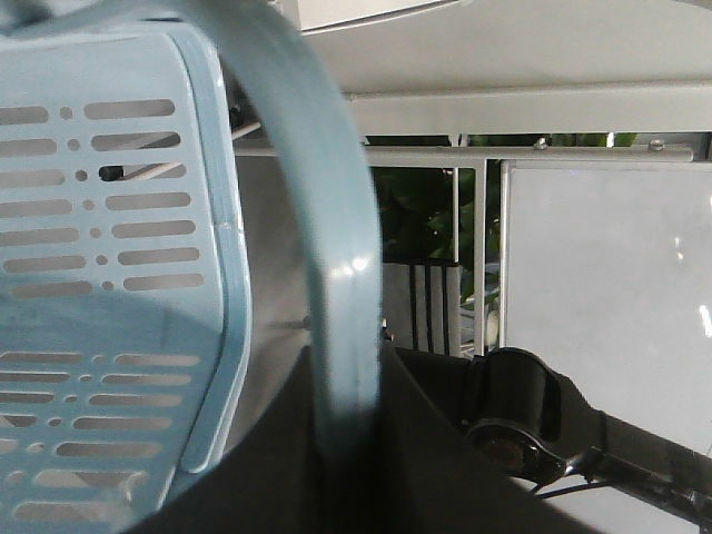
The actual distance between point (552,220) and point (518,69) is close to 39.8 cm.
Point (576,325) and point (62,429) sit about 109.1 cm from each other.
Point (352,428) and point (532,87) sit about 133.7 cm from each other.
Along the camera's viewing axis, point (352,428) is 8.4 cm out.
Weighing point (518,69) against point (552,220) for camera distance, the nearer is point (552,220).
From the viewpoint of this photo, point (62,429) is 27.2 cm away.
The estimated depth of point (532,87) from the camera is 128.5 cm.
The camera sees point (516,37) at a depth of 125.8 cm.
